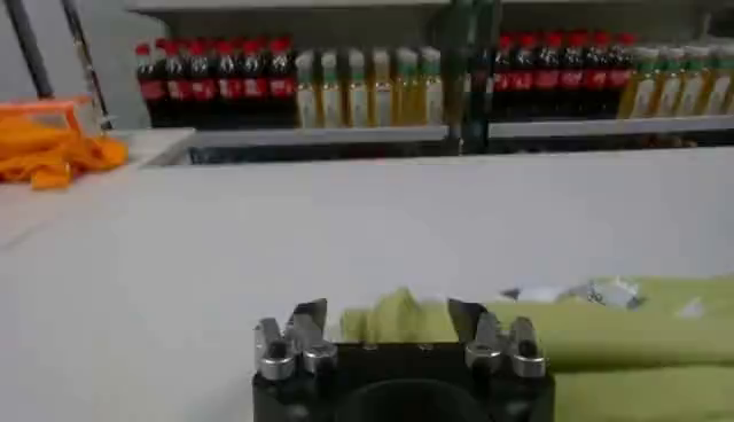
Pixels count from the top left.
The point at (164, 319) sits 0.277 meters from the camera.
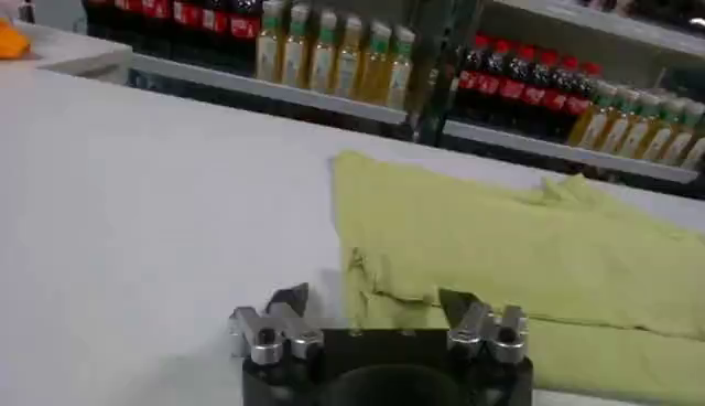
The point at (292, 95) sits 0.982 meters from the camera.
